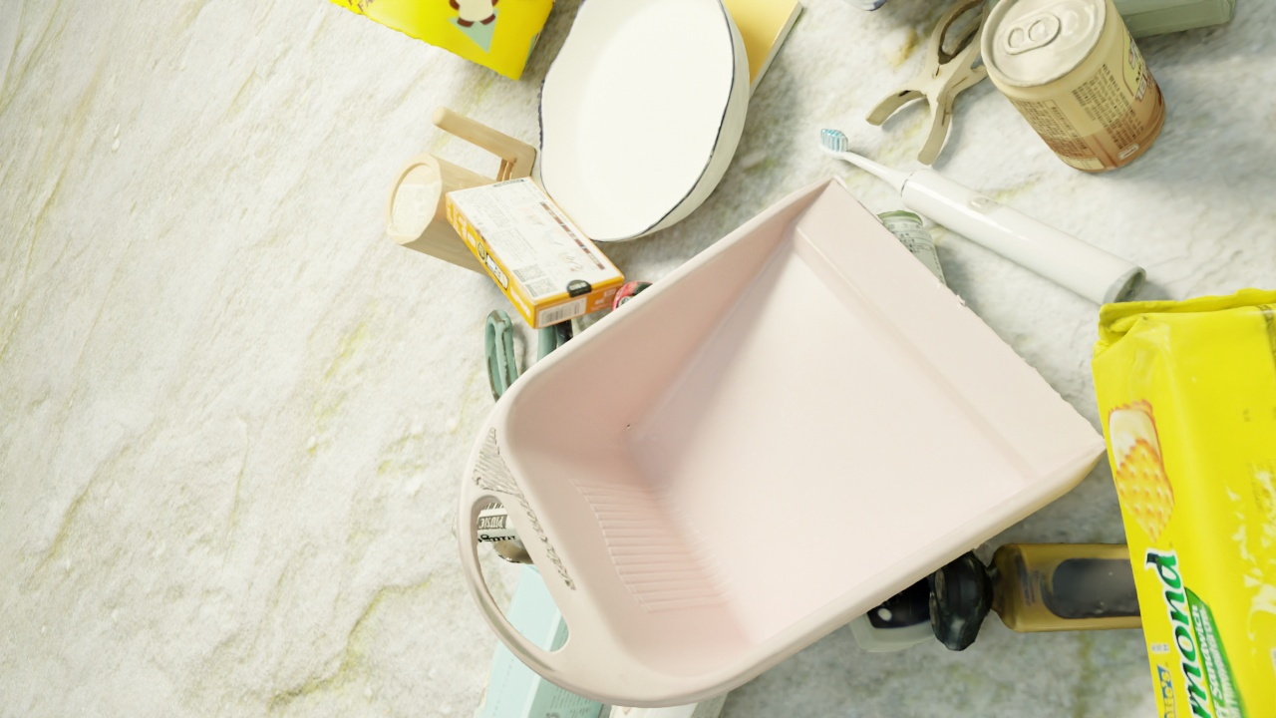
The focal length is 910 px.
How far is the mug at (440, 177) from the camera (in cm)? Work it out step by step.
Opposite edges: (482, 123), (425, 254)
Physical size across the line of sight ≈ 12.2 cm
Apparent size = sqrt((482 - 425)^2 + (254 - 123)^2) = 143 px
Distance = focal length * physical size / apparent size = 910 * 12.2 / 143 = 77.6 cm
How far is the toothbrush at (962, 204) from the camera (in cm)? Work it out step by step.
Opposite edges: (820, 134), (1138, 293)
Physical size across the line of sight ≈ 20.8 cm
Apparent size = sqrt((1138 - 820)^2 + (293 - 134)^2) = 356 px
Distance = focal length * physical size / apparent size = 910 * 20.8 / 356 = 53.2 cm
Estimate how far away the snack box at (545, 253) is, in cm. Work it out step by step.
Opposite edges: (483, 185), (587, 314)
Physical size across the line of sight ≈ 12.5 cm
Apparent size = sqrt((587 - 483)^2 + (314 - 185)^2) = 166 px
Distance = focal length * physical size / apparent size = 910 * 12.5 / 166 = 68.5 cm
